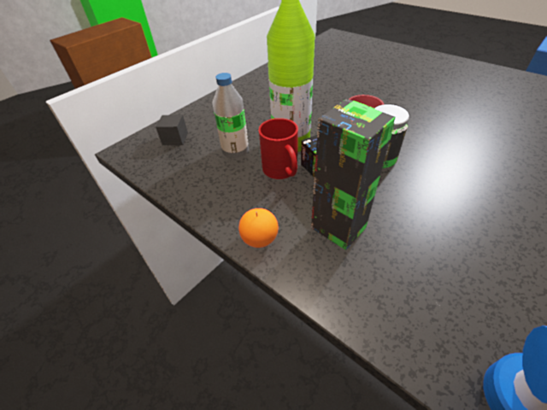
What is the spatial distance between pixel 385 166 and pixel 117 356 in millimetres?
1282

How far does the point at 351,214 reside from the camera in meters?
0.462

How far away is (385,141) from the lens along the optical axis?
1.335 feet

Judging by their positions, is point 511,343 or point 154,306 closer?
point 511,343

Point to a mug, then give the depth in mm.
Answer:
[279,149], 596 mm

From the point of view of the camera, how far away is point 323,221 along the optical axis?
52.2 cm

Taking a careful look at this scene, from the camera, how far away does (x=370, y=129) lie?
0.376 m

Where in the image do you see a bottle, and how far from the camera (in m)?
[230, 118], 0.635 m

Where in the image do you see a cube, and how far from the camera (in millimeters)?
(172, 129), 720 millimeters

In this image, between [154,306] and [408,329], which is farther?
[154,306]

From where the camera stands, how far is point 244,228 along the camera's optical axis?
503 millimetres

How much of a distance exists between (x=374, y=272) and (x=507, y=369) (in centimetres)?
19.2

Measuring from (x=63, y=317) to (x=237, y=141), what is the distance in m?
1.301

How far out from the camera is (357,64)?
100.8 centimetres

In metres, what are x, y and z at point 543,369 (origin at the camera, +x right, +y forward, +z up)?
(0.253, 0.295, -0.154)

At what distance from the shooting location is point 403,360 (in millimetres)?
406

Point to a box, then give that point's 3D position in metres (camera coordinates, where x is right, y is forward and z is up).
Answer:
(348, 169), at (0.098, 0.414, 0.047)

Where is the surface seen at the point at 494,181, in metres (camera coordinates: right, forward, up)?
(0.435, 0.620, 0.046)

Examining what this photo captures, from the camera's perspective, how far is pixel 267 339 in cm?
130.3

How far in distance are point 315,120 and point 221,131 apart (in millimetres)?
262

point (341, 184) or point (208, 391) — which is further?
point (208, 391)
